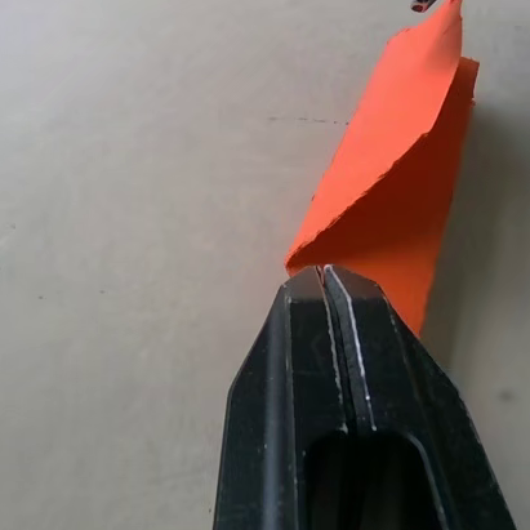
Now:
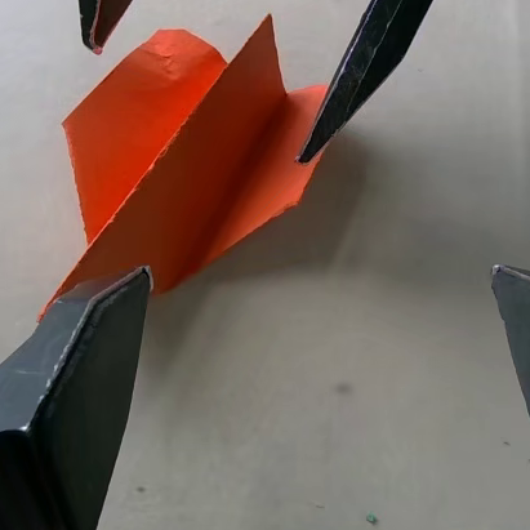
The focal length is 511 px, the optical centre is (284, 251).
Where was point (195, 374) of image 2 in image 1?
hidden
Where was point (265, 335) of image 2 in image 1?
hidden
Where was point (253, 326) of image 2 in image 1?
hidden
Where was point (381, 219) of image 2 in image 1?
[521, 207]
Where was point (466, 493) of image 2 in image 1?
out of view
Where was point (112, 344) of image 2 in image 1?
on the gripper
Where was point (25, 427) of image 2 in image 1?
on the gripper
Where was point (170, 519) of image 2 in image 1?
out of view
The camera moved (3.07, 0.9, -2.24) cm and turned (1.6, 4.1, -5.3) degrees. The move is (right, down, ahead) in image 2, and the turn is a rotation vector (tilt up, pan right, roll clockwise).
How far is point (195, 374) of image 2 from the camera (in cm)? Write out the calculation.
Match in image 1: hidden, so can't triangulate
Estimated depth ~ 15.3 cm
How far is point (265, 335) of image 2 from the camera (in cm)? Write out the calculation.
Match in image 1: hidden, so can't triangulate
Estimated depth ~ 16.4 cm
